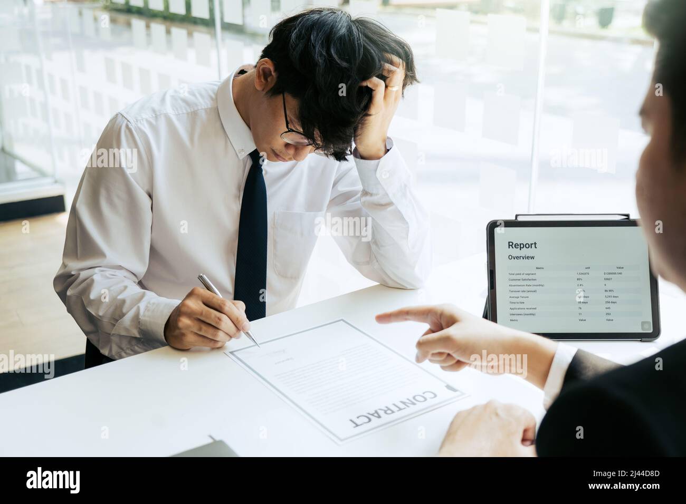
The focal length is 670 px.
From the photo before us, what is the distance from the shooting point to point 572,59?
1899 millimetres

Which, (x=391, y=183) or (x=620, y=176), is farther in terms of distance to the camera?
(x=620, y=176)

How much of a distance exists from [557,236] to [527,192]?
717 millimetres

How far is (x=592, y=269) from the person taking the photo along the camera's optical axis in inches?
53.4

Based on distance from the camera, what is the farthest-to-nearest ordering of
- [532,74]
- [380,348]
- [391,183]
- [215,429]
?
1. [532,74]
2. [391,183]
3. [380,348]
4. [215,429]

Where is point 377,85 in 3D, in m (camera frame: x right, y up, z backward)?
(0.07, 0.34, -1.35)

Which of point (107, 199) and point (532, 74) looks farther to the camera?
point (532, 74)

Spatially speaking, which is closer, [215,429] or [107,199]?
[215,429]

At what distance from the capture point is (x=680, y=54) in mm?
462

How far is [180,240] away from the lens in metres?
1.55

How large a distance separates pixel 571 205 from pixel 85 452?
1883mm

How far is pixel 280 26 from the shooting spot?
4.76 feet

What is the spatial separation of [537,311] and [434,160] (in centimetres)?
119

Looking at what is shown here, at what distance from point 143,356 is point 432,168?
5.25ft

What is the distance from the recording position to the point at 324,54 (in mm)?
1337

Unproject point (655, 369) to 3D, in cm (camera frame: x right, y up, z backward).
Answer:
(25, -10, -54)

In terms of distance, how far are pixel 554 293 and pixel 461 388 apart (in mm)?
346

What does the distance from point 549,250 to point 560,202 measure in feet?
3.54

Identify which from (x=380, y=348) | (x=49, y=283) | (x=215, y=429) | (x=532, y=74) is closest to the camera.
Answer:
(x=215, y=429)

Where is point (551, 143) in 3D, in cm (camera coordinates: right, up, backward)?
(61, 32, -193)

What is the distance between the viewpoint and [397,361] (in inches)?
48.1

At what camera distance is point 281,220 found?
167 centimetres

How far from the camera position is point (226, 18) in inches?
127
